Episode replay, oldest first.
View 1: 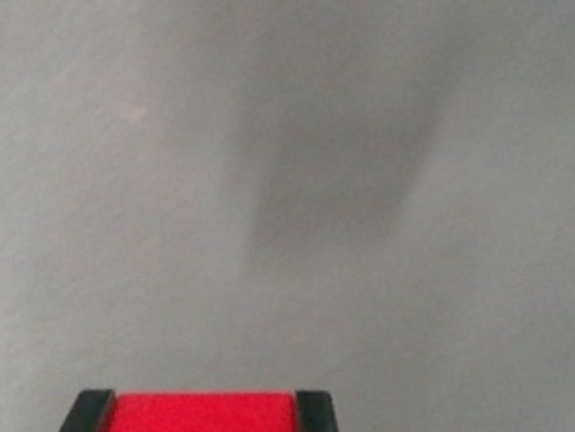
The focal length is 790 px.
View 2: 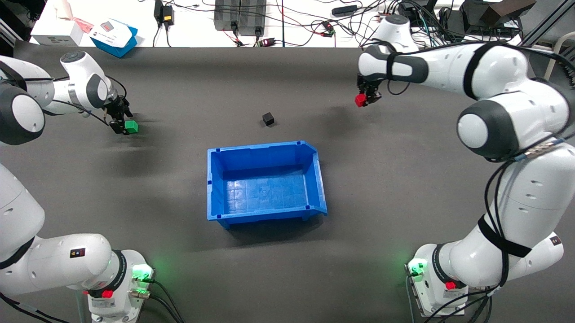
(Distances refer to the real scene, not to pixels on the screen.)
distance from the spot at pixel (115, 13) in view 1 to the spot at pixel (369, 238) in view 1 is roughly 9.8 cm
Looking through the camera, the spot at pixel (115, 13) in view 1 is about 20.9 cm away.
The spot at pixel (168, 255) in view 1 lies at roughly 23.0 cm from the camera.
